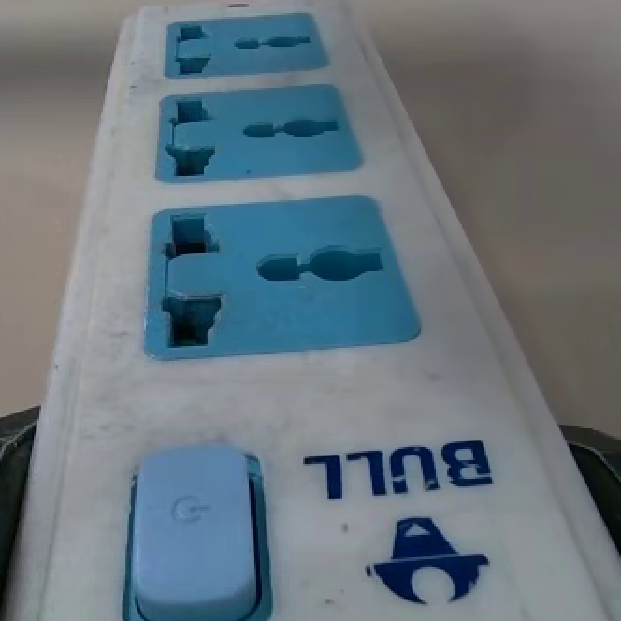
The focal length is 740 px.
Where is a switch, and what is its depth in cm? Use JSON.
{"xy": [193, 575], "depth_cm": 6.3}
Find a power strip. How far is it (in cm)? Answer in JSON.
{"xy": [315, 522], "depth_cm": 6.8}
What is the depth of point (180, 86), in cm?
13.9
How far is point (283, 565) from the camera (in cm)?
6.6
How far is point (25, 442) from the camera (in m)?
0.08
